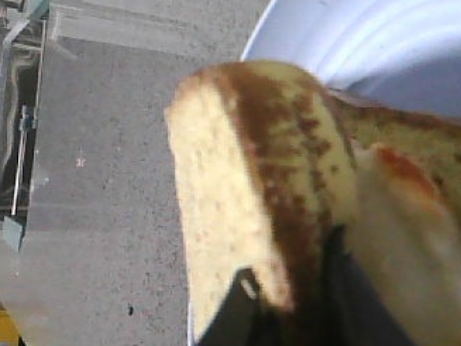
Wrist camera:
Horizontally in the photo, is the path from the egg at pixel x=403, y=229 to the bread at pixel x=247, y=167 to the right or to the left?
left
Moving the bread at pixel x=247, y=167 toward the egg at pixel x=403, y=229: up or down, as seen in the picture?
down
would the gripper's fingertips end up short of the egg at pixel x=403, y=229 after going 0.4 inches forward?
yes
